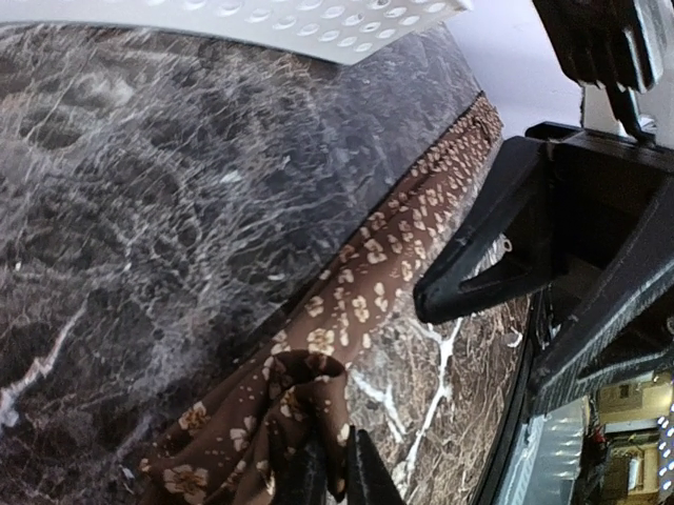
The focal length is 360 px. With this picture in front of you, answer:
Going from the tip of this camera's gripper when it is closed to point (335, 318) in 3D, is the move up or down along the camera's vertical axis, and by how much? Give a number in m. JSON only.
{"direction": "up", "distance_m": 0.030}

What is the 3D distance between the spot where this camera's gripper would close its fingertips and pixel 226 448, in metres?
0.03

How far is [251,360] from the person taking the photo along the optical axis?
0.11m

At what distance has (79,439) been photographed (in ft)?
0.23

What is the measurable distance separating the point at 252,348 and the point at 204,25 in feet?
0.41

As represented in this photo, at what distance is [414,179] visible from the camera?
22.4 centimetres

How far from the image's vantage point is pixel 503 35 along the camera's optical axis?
46.0cm

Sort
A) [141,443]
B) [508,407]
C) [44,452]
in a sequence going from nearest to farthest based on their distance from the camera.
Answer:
[44,452], [141,443], [508,407]

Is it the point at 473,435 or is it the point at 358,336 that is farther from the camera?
the point at 473,435

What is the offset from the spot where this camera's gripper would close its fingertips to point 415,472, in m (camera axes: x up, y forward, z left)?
(-0.064, 0.074, -0.045)

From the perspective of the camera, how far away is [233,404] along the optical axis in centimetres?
8.9

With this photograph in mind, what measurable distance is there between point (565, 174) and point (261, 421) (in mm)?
133

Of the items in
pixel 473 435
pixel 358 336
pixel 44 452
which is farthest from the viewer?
pixel 473 435

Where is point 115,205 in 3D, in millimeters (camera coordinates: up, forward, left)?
(14, 94, 63)

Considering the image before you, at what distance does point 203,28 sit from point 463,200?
9.32 inches

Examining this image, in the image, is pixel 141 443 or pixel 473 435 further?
pixel 473 435

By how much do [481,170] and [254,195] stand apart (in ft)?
0.94

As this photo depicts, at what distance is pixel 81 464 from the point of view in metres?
0.07

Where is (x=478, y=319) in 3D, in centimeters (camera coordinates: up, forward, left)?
(-5.0, 26.0, -11.7)

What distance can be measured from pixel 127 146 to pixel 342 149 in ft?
0.36

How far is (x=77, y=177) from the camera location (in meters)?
0.09

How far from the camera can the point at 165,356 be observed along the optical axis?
0.10 m

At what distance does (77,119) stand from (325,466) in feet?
0.40

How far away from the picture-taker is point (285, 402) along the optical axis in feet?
0.29

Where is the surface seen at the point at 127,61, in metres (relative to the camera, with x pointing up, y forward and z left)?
(0.069, 0.103, 0.072)

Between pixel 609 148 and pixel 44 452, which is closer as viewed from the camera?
pixel 44 452

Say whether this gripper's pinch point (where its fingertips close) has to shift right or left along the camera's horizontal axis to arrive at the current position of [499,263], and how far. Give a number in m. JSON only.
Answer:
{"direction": "right", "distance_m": 0.070}
